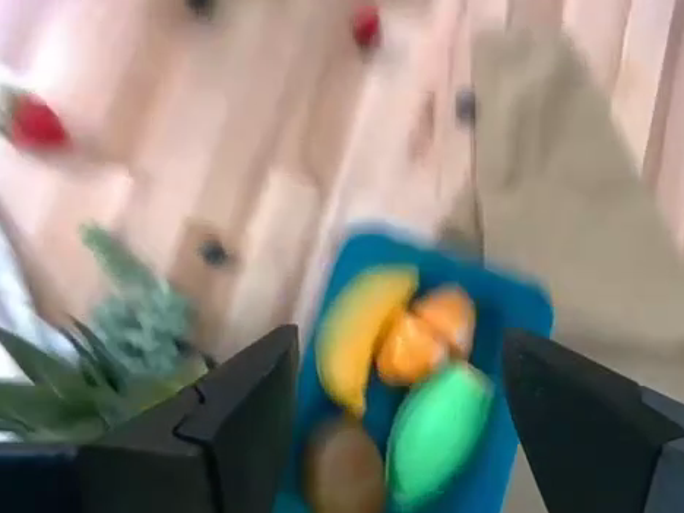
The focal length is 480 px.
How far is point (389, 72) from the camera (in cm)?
35.0
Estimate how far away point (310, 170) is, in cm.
33.4
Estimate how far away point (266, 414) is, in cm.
7.9
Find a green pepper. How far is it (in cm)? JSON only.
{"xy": [439, 424], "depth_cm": 27.5}
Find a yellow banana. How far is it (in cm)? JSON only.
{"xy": [361, 335], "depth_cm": 28.7}
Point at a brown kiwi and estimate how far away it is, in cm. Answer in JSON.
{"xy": [342, 466], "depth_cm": 26.1}
